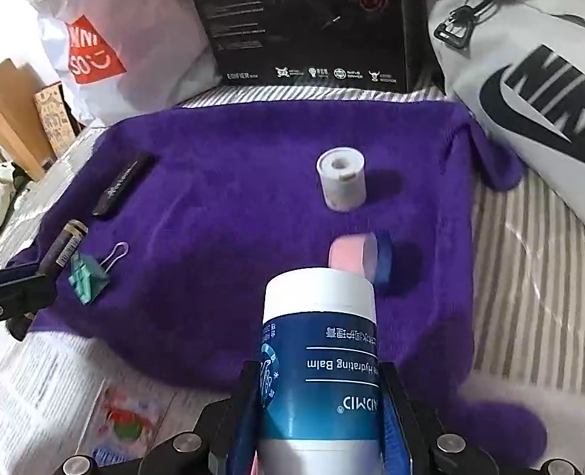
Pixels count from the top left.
Depth-wise, pixel 209,186 exceeds pixel 89,441 by 10.6 centimeters.
By my estimate, pixel 270,209 is 26.1 centimeters from the camera.
The camera's distance to pixel 581,290 comes out to 17.2 centimeters.
For pixel 20,284 versus pixel 482,219, closer to the camera is pixel 20,284.
Relative to the camera, pixel 70,77 sits at a depth of 36.6 centimeters.
